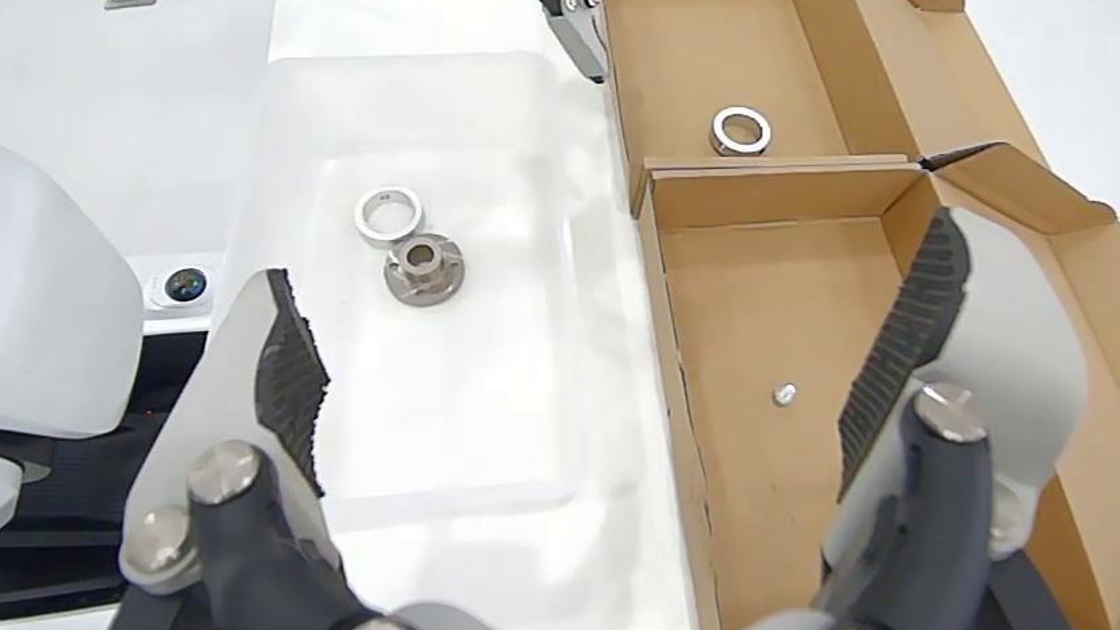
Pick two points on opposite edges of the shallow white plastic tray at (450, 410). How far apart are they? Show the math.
Physical size ~ 30.7 cm
Opposite edges: (383, 58), (409, 518)
Size in pixels = sqrt((409 - 383)**2 + (518 - 58)**2) = 461 px
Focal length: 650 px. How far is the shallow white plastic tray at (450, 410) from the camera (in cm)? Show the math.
Depth = focal length * physical size / size in pixels = 650 * 30.7 / 461 = 43.3 cm
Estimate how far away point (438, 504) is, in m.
0.393
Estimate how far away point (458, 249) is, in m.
0.477
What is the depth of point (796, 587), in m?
0.386
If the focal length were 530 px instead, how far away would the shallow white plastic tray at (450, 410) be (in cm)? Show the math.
Depth = focal length * physical size / size in pixels = 530 * 30.7 / 461 = 35.3 cm
